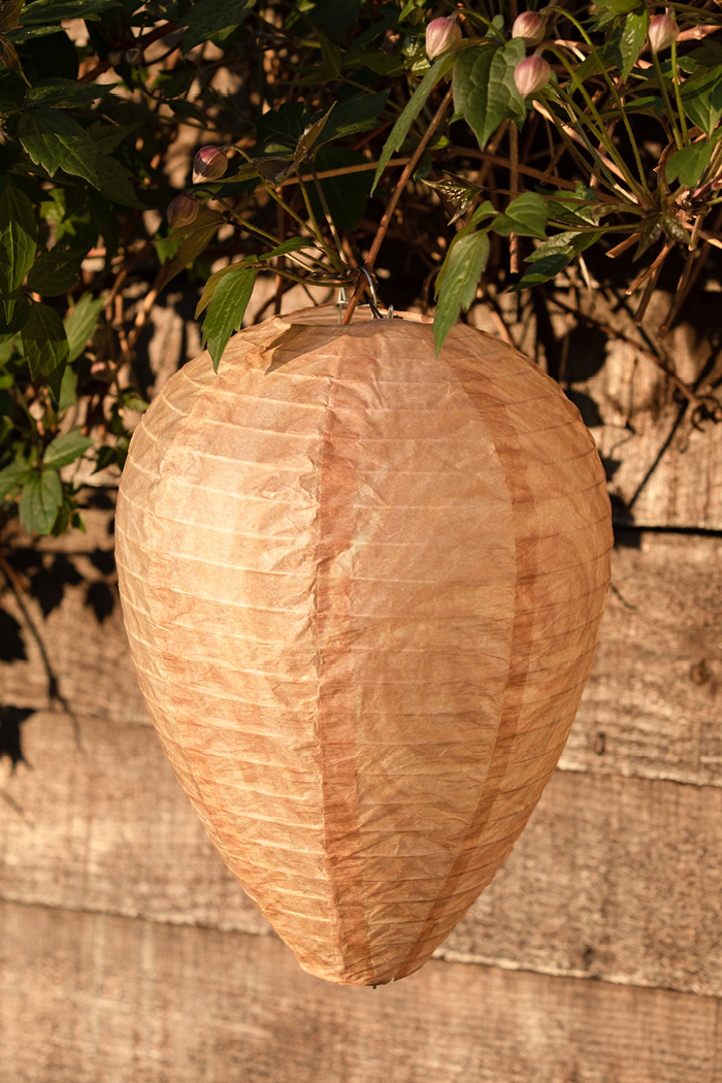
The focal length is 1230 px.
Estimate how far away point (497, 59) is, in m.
0.472
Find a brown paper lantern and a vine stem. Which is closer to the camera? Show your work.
Brown paper lantern: pixel (360, 618), depth ≈ 49.6 cm
Vine stem: pixel (392, 206), depth ≈ 54.8 cm
Compare the depths: 49.6 < 54.8
Answer: brown paper lantern
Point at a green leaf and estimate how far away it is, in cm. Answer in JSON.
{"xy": [413, 111], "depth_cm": 47.4}
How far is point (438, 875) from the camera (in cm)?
56.3
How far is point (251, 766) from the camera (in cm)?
53.8
